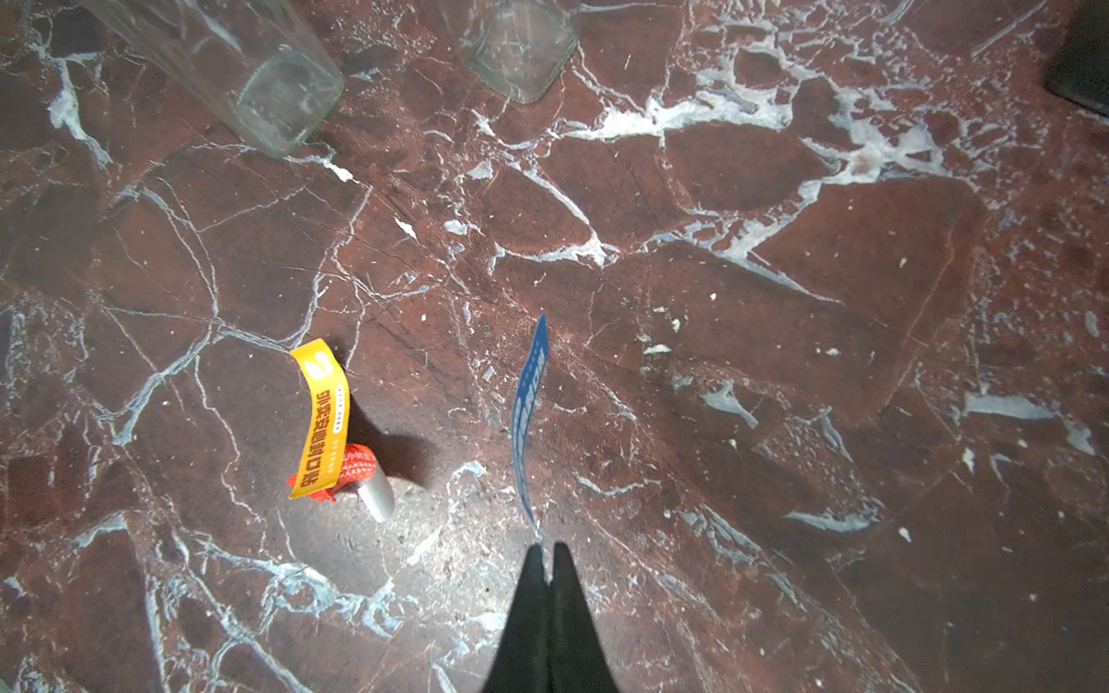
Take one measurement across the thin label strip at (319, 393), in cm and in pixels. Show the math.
Actual span ≈ 6.9 cm
Edge pixels: (319, 490), (320, 339)
Span in the image = sqrt((320 - 319)^2 + (490 - 339)^2) = 151 px
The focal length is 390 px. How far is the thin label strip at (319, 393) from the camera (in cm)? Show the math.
Distance = focal length * actual span / span in the image = 390 * 6.9 / 151 = 17.8 cm
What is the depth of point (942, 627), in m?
0.16
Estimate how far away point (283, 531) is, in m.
0.20
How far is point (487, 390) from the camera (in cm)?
19.4
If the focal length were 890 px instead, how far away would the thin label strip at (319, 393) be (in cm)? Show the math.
Distance = focal length * actual span / span in the image = 890 * 6.9 / 151 = 40.7 cm
